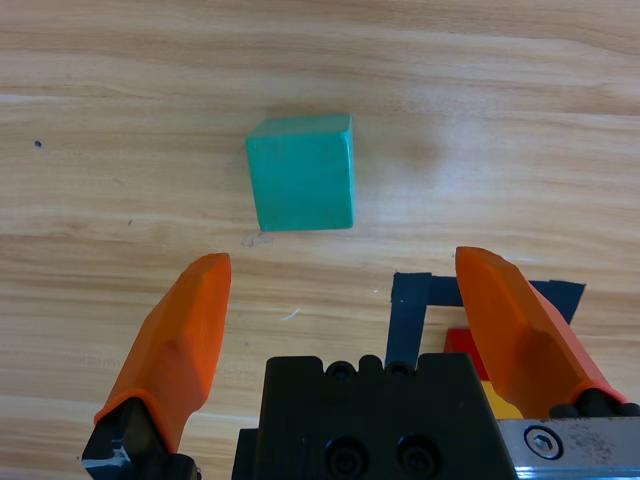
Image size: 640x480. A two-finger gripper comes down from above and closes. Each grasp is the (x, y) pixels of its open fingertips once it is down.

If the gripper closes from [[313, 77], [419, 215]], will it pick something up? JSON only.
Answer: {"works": false, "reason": "slips"}

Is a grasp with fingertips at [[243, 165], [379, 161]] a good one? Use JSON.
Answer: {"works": true}

